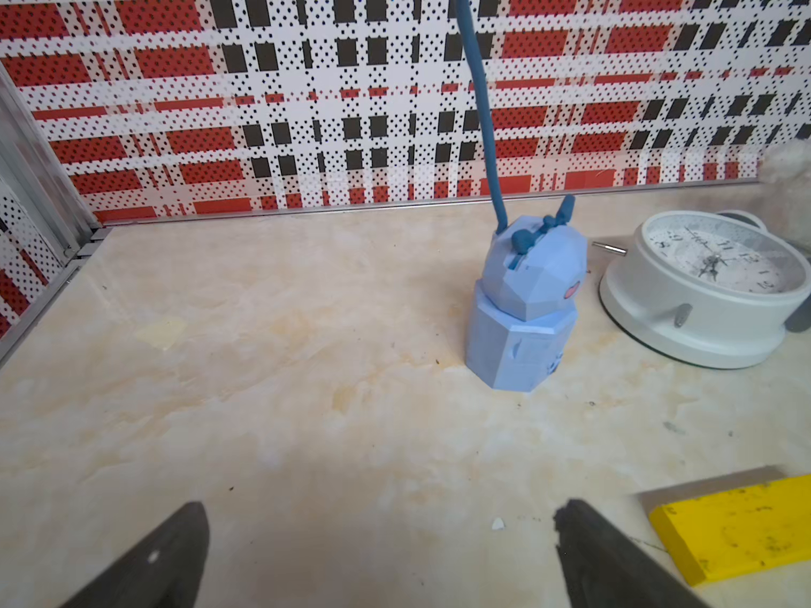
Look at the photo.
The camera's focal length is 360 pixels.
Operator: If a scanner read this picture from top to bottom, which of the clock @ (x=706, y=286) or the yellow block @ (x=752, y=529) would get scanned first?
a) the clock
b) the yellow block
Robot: a
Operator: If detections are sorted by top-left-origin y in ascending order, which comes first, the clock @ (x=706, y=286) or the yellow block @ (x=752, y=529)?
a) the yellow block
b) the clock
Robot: b
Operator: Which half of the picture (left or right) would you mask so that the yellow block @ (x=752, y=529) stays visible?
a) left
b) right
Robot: a
